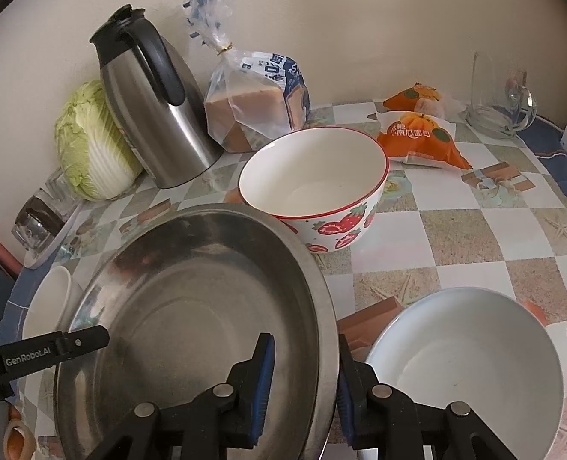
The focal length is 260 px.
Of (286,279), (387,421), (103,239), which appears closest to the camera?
(387,421)

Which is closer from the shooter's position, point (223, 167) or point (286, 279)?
point (286, 279)

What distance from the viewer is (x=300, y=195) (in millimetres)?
252

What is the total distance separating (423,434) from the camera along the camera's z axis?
52 mm

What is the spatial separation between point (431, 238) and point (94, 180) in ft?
1.532

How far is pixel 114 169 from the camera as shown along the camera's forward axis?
13.92 inches

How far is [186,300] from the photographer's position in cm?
17.0

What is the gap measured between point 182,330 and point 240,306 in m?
0.045

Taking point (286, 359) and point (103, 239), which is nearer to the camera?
point (286, 359)

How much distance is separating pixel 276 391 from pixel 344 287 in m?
0.097

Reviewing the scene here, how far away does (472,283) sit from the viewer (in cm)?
15.8

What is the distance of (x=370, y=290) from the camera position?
18.0cm

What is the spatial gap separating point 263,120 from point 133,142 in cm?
18.2

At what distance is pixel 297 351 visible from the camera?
12.0 centimetres

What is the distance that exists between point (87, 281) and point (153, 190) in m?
0.171

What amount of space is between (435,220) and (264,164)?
157 millimetres

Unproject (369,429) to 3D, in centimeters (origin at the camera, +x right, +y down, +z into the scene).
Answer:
(2.5, 5.7, 5.7)

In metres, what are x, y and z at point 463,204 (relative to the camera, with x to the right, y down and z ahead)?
(0.169, -0.031, 0.208)

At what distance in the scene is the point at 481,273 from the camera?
16.0 cm

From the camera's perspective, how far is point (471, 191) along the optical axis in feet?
0.708

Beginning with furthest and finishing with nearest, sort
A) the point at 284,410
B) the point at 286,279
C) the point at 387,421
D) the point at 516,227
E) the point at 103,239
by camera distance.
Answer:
the point at 103,239, the point at 516,227, the point at 286,279, the point at 284,410, the point at 387,421

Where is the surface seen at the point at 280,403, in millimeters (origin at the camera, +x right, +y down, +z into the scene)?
(-3, 83, 107)

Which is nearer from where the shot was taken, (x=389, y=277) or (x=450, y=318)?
(x=450, y=318)
